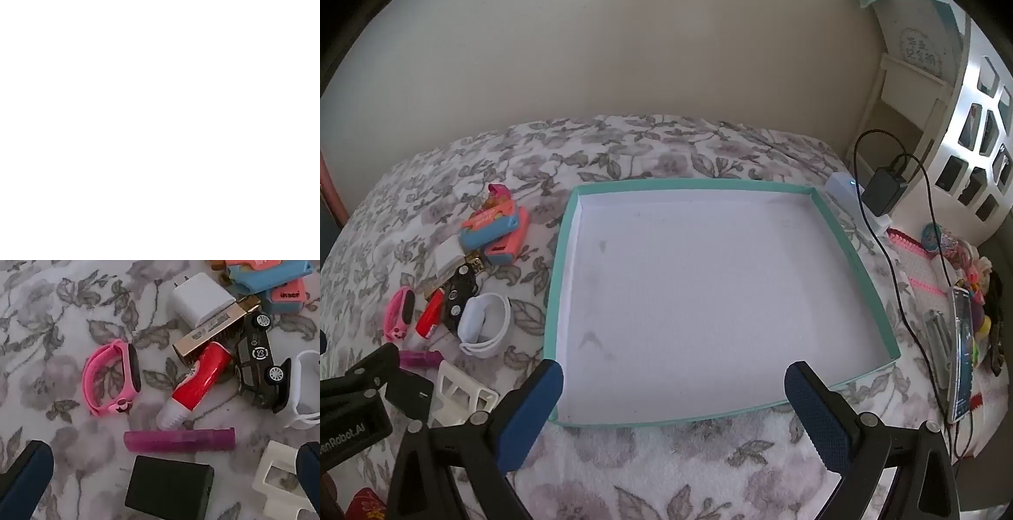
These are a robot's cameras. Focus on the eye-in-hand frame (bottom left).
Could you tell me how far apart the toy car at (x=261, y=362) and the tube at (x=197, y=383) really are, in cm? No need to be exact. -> 5 cm
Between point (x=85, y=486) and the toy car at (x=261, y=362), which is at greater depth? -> point (x=85, y=486)
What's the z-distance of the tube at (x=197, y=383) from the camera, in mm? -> 206 mm
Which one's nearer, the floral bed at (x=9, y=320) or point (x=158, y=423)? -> point (x=158, y=423)
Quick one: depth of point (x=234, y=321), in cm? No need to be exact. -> 22 cm
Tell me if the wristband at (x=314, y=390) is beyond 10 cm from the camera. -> yes
